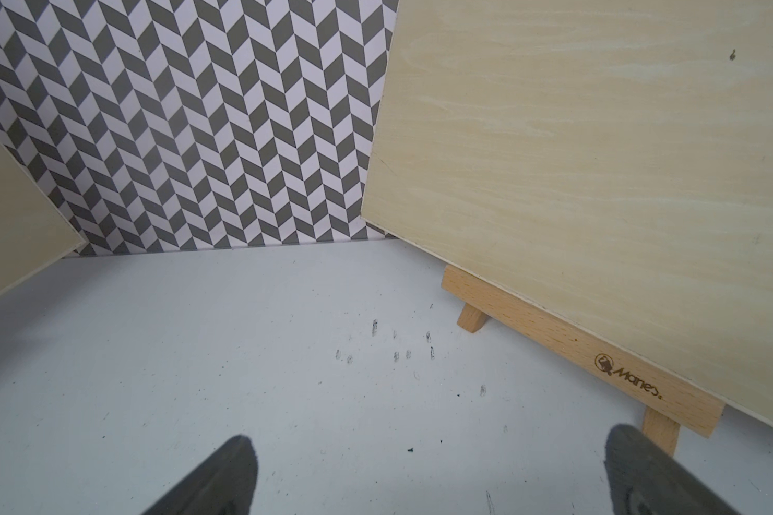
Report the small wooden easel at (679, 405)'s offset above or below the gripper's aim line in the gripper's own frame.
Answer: down 77 millimeters
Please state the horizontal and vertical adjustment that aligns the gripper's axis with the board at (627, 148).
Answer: right 133 millimeters; up 44 millimeters
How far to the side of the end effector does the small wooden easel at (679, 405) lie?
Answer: right 157 millimeters
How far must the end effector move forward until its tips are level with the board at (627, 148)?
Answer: 154 millimeters
